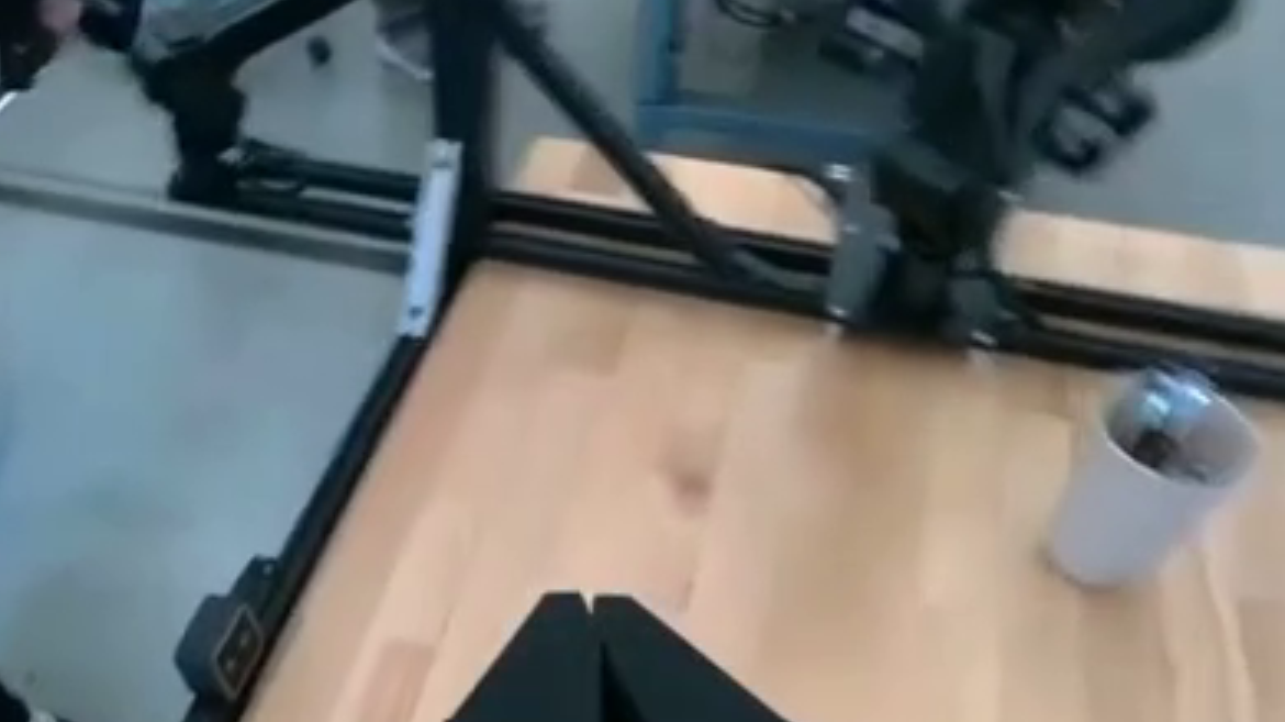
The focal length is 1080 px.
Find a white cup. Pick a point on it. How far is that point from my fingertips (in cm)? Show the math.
Where the fingertips would meet: pixel (599, 645), depth ≈ 10.9 cm
White cup: pixel (1135, 506), depth ≈ 60.7 cm
Forward = object depth − fingertip depth = 60.7 − 10.9 = 49.8 cm
Right of the fingertips ≈ 35.4 cm
Down from the fingertips ≈ 0.6 cm
Distance = √(forward² + right² + down²) = √(49.8² + 35.4² + 0.6²) = 61.1 cm
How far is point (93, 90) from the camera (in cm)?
269.2
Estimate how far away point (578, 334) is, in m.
0.846
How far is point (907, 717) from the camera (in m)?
0.625
